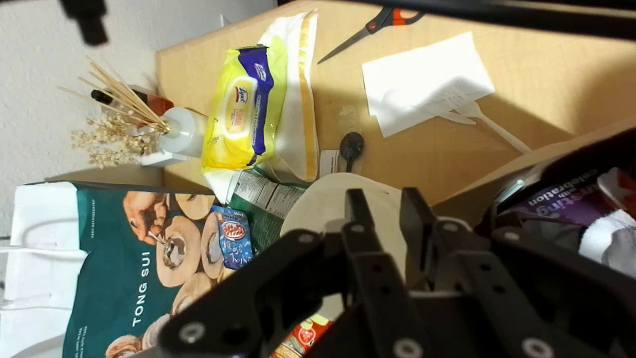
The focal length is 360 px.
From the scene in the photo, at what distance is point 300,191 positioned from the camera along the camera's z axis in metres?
0.539

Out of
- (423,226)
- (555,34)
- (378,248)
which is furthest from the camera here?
(555,34)

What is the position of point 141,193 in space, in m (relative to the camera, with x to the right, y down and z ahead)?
(-0.227, 0.018, 0.463)

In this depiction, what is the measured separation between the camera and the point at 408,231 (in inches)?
6.39

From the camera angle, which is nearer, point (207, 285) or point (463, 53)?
point (463, 53)

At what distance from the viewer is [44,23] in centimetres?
53.8

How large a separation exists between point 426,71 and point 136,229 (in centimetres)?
45.3

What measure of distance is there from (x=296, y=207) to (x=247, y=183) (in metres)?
0.294

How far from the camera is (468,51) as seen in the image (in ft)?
1.710

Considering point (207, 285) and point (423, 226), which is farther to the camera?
point (207, 285)

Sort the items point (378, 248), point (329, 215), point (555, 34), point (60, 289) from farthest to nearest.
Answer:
point (555, 34) > point (60, 289) > point (329, 215) > point (378, 248)

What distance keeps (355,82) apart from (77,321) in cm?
48.1

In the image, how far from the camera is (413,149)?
0.536 meters

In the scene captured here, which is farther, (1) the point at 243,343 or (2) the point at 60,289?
(2) the point at 60,289

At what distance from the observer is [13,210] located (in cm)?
45.4

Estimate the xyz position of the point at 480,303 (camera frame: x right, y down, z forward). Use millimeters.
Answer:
(38, 29, 86)

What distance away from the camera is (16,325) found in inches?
16.81

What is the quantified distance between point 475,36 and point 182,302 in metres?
0.570

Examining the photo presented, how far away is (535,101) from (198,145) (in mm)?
511

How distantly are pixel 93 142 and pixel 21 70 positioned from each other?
0.151 metres

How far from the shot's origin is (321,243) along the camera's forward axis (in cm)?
12.0

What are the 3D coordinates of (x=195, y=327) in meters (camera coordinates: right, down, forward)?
(-0.028, 0.034, 0.083)

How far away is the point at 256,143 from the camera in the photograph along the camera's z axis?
0.573 m
